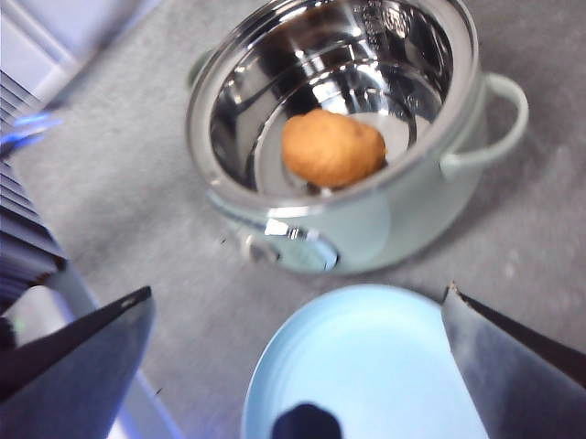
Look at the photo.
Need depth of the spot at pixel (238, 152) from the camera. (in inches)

The camera is 15.3 inches from the spot at pixel (238, 152).

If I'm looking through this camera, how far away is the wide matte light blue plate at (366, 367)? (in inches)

The depth is 13.4 inches.

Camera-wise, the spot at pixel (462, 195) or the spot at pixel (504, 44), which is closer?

The spot at pixel (462, 195) is closer to the camera.

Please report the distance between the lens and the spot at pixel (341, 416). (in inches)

The camera is 13.1 inches from the spot at pixel (341, 416).

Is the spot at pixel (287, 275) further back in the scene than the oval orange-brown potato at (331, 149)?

yep

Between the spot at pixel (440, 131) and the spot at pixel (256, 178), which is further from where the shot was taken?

The spot at pixel (256, 178), by depth.

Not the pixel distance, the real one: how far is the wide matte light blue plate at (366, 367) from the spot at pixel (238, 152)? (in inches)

About 8.8 inches.

